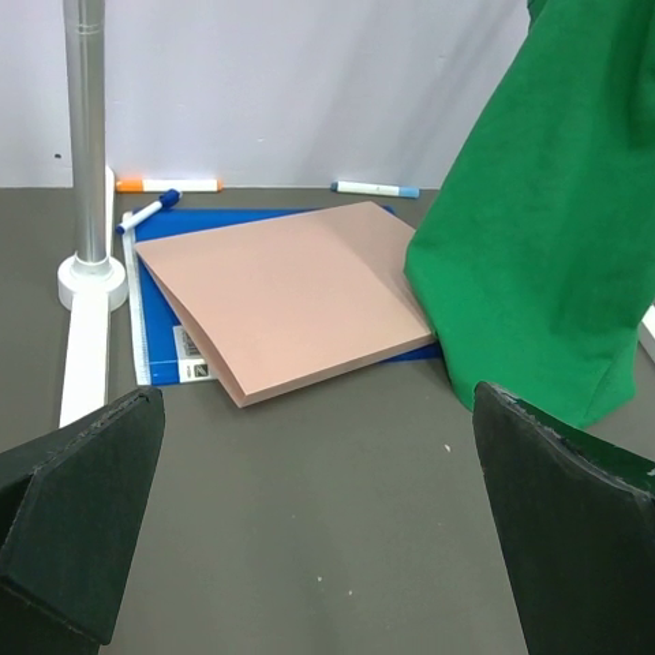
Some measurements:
How far would the fingers have to move in a straight line to touch the blue folder located at (158,307)? Give it in centimeters. A rough figure will do. Don't use digits.
Answer:
Thirty-six centimetres.
